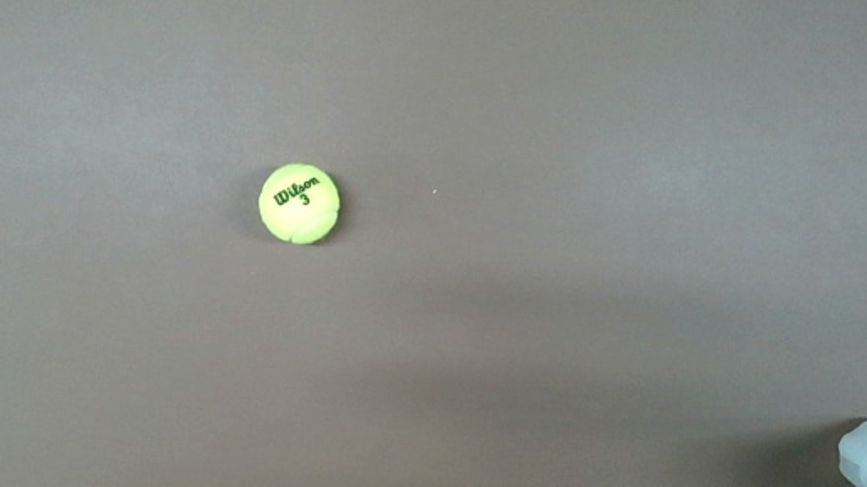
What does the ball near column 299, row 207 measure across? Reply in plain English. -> The ball near column 299, row 207 measures 70 mm across.
